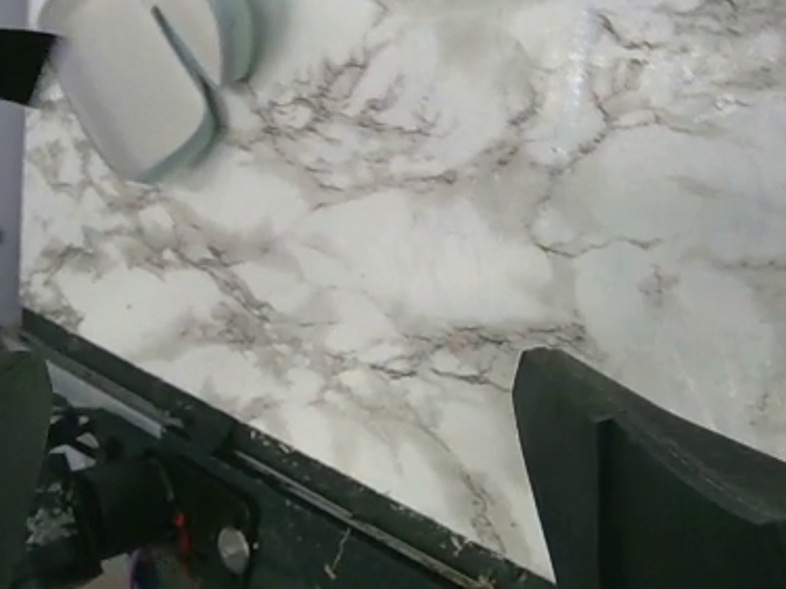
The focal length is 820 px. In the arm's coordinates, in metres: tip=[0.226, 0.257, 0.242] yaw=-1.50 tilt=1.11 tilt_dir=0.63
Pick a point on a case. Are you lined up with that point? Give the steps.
Case: at (153, 24)
Spot straight below the gripper: (739, 310)
Error right in the picture ≈ -0.357 m
Error up in the picture ≈ 0.178 m
Picture right, in the arm's axes = (cos(yaw), sin(yaw)) = (cos(-1.50), sin(-1.50)) = (0.071, -0.997)
Picture up, in the arm's axes = (-sin(yaw), cos(yaw)) = (0.997, 0.071)
Move = error right × picture right + error up × picture up = -0.357 × (0.071, -0.997) + 0.178 × (0.997, 0.071) = (0.152, 0.369) m
New position = tip + move = (0.226, 0.257) + (0.152, 0.369) = (0.378, 0.626) m
Distance to move = √(0.152² + 0.369²) = 0.399 m
Lined up (within 0.02 m)? 0.399 ≥ 0.02, so no
